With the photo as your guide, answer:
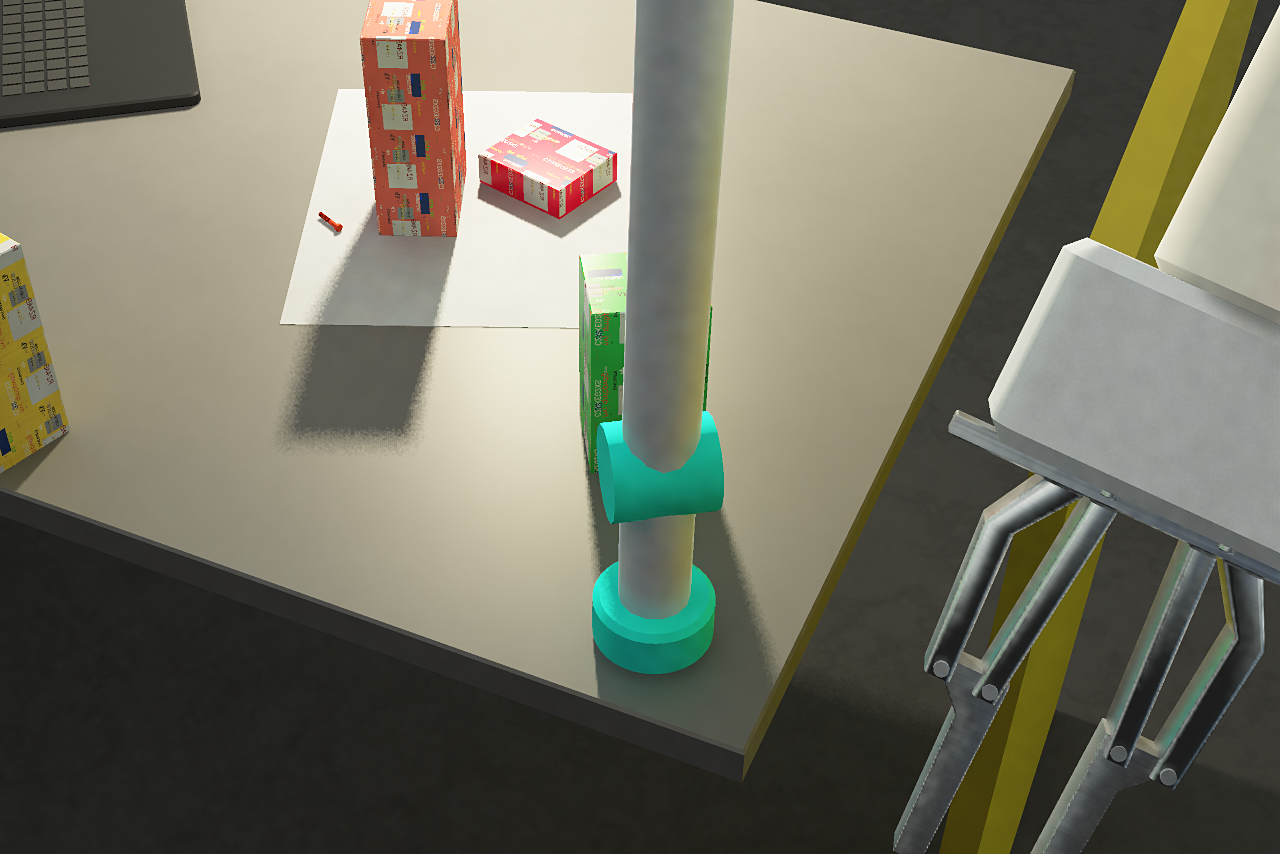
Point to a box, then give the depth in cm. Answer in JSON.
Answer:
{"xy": [548, 168], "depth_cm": 137.1}

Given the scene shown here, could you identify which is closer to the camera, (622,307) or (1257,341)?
(1257,341)

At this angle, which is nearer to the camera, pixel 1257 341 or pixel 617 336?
pixel 1257 341

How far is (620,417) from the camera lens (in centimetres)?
110.9

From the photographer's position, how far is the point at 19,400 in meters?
1.112

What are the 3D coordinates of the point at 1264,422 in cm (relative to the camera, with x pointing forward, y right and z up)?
(44.0, 16.3, 0.1)

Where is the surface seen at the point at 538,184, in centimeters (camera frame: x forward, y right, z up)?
(135.8, -8.2, 19.5)

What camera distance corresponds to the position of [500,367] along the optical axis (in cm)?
122.3

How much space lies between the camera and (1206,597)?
7.412 feet

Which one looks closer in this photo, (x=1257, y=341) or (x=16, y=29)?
(x=1257, y=341)

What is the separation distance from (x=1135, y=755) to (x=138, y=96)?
121.3 cm

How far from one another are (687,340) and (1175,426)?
0.428 m

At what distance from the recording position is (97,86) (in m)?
1.485

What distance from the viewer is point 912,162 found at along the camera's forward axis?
1.443 metres

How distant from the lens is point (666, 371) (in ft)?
2.838

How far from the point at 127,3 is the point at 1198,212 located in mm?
1362

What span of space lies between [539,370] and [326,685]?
3.328ft

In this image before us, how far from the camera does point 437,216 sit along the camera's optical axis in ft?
4.364
